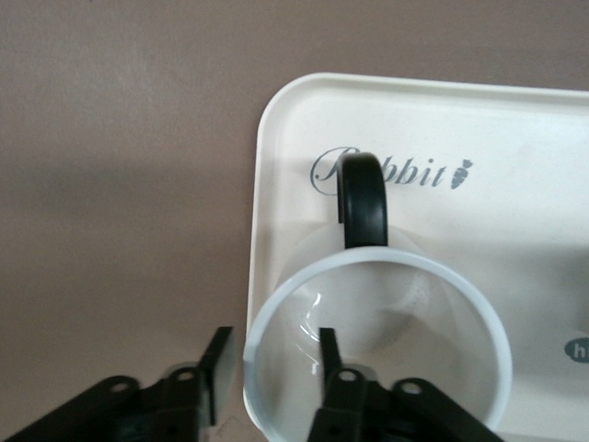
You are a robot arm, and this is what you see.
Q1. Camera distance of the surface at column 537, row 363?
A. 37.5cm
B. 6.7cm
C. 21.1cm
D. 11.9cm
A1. C. 21.1cm

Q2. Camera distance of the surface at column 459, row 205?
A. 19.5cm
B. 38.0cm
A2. A. 19.5cm

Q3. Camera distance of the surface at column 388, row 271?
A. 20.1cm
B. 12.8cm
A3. A. 20.1cm

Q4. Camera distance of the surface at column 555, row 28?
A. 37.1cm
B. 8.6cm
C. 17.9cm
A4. C. 17.9cm

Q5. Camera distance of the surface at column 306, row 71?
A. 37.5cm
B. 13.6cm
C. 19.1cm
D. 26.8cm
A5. C. 19.1cm

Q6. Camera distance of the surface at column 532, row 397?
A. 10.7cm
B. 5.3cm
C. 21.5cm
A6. C. 21.5cm

